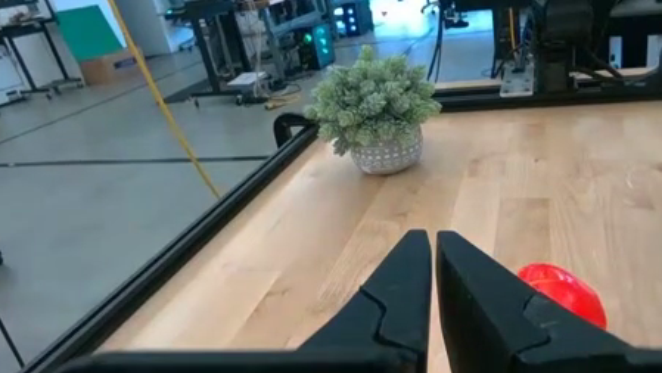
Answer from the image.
| the red toy fruit at (546, 277) distance along gripper axis | 7 inches |
| the fuzzy pale-green potted plant at (373, 106) distance along gripper axis | 16 inches |
| the red toy fruit at (546, 277) lateral side | Right |
| vertical aim offset for the red toy fruit at (546, 277), gripper frame | 4 inches down |
| the fuzzy pale-green potted plant at (373, 106) left/right of gripper | Left |
